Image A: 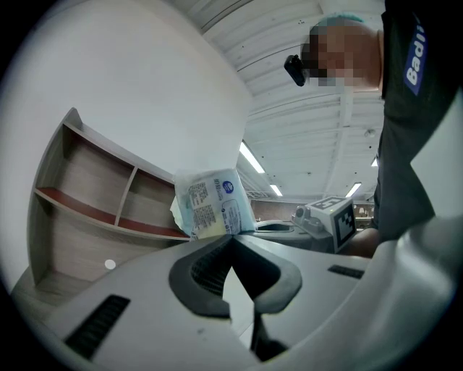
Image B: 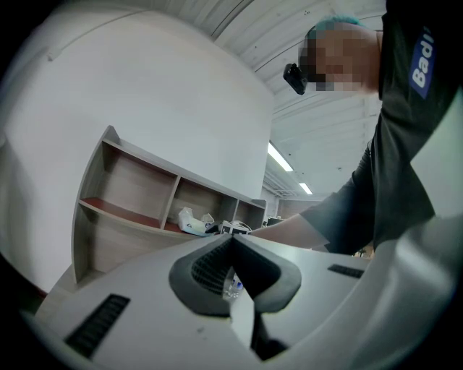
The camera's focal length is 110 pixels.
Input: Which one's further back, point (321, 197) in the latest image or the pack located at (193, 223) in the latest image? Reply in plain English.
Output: Comparing how far point (321, 197) in the latest image and the pack located at (193, 223) in the latest image are from the camera, the farther is point (321, 197) in the latest image.
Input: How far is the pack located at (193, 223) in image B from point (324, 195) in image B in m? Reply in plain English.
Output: The direct distance between the pack located at (193, 223) in image B and point (324, 195) in image B works out to 6.01 meters.
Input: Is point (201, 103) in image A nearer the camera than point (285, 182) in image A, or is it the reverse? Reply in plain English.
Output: Of point (285, 182) in image A and point (201, 103) in image A, the one nearer the lens is point (201, 103) in image A.
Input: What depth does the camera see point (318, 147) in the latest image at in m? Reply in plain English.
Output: Seen from the camera, point (318, 147) in the latest image lies at a depth of 2.05 meters.
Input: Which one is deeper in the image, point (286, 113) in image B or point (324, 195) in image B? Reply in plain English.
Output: Seen from the camera, of point (324, 195) in image B and point (286, 113) in image B the further one is point (324, 195) in image B.
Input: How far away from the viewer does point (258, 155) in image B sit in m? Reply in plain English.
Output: Measured from the camera, point (258, 155) in image B is 0.91 meters away.
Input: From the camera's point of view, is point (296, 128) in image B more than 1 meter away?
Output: Yes.
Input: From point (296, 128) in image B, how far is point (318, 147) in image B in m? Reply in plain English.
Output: The real-world distance between point (296, 128) in image B and point (318, 147) in image B is approximately 0.80 meters.
